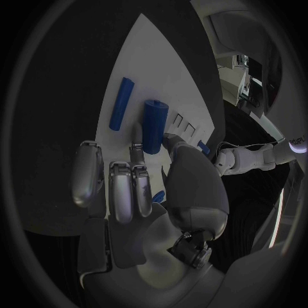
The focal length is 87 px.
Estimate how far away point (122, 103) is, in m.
0.084
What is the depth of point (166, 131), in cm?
15.7
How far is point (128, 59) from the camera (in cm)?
7.5
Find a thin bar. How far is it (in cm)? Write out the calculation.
Position in the image: (120, 103)
Edges: (112, 129), (129, 79)
Apparent size = sqrt((129 - 112)**2 + (129 - 79)**2) = 53 px
Physical size ~ 5.0 cm
Distance = focal length * physical size / apparent size = 87 * 5.0 / 53 = 8.2 cm
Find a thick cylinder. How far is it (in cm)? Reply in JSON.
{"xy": [153, 125], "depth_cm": 10.7}
